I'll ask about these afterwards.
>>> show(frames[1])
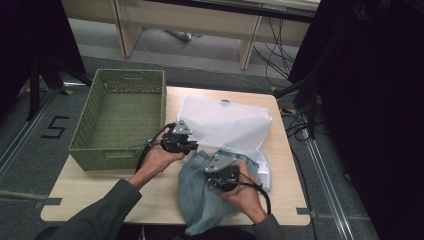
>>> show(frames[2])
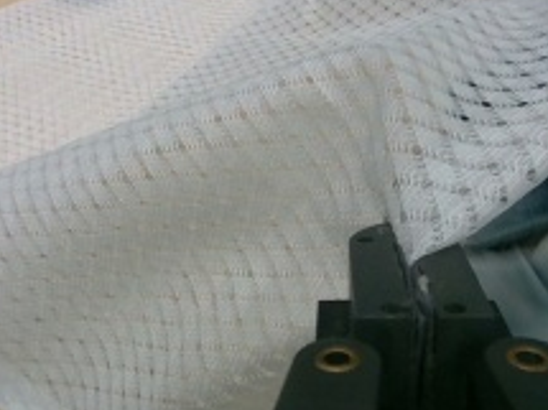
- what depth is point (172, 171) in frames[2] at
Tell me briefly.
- I'd say 153 mm.
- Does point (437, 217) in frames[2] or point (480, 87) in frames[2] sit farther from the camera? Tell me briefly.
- I think point (480, 87) in frames[2].
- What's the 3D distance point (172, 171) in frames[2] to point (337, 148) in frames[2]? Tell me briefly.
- My estimate is 45 mm.
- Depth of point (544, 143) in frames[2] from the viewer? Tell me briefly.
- Somewhere near 108 mm.
